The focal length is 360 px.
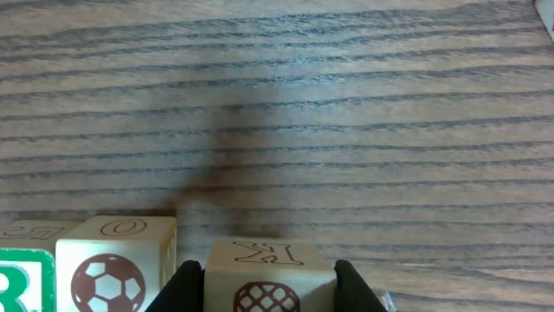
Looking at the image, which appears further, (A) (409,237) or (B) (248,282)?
(A) (409,237)

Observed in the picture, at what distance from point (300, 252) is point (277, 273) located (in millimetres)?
18

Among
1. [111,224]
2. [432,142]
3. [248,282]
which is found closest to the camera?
[248,282]

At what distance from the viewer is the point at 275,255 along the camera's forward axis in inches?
3.65

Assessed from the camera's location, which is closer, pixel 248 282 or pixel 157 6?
pixel 248 282

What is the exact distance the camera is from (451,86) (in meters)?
0.138

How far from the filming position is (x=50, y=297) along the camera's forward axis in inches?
3.95

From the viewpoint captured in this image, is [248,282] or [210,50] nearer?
[248,282]

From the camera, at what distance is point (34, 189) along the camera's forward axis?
4.96 inches

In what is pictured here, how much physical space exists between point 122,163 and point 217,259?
0.207ft

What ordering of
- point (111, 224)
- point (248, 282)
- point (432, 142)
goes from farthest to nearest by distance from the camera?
point (432, 142) > point (111, 224) > point (248, 282)

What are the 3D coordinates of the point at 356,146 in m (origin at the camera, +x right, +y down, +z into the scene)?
(0.030, -0.004, 0.137)

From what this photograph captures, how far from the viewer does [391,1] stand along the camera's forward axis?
13.3 cm

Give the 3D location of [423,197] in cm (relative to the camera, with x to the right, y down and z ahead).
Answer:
(5.6, 1.6, 14.1)

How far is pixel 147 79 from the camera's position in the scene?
127mm

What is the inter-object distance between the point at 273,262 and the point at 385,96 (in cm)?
8.0

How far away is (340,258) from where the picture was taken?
0.459 ft

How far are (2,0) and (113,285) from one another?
10.5 cm

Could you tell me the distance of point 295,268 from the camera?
0.274 ft

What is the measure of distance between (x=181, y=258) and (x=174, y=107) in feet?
0.185

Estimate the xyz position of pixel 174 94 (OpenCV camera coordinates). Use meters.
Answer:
(-0.037, -0.022, 0.128)

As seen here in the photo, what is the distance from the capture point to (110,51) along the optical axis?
0.125m

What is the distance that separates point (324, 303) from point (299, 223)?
0.186 feet
